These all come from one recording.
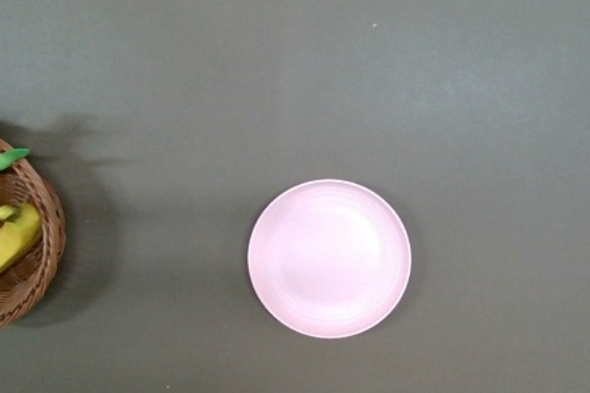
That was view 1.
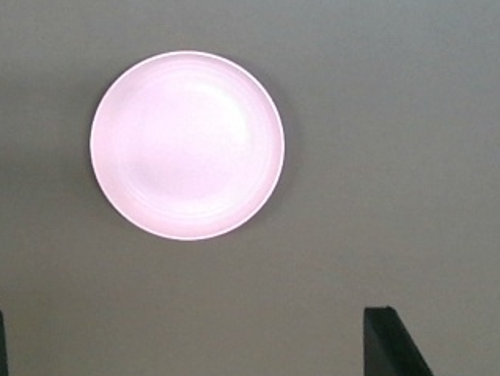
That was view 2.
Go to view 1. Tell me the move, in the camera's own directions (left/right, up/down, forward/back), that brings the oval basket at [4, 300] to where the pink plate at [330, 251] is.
15.5 inches right / 2.3 inches up / 0.8 inches forward
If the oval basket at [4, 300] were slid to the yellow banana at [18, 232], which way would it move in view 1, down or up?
up
